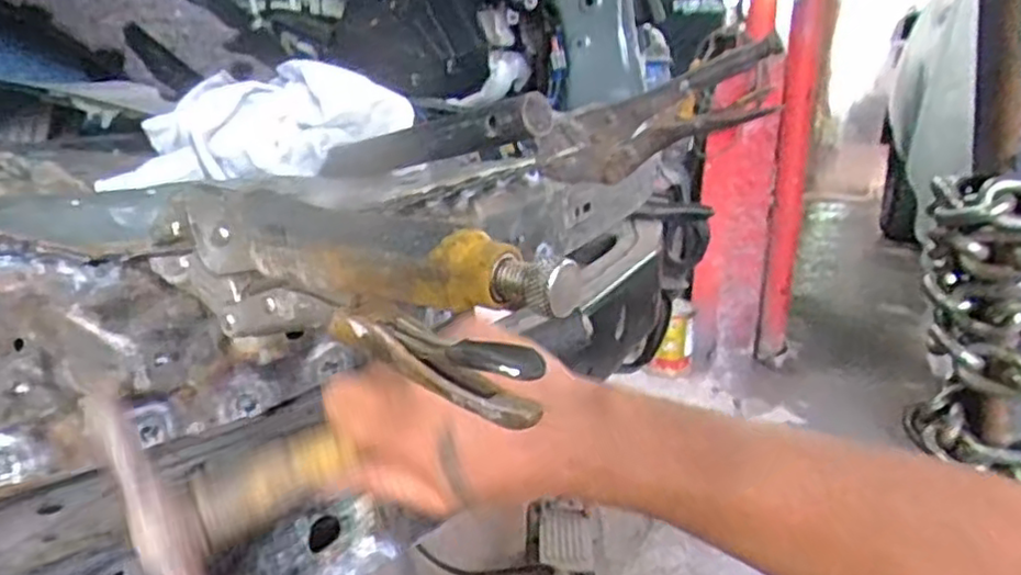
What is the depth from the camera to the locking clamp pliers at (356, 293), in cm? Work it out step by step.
Opposite edges: (151, 231), (542, 358)
Real size across the line of sight ≈ 15.2 cm
Apparent size = √((542 - 151)² + (358 - 231)²) = 411 px
Focal length ≈ 750 px
Distance from the camera = focal length · real size / apparent size = 750 · 15.2 / 411 = 27.7 cm
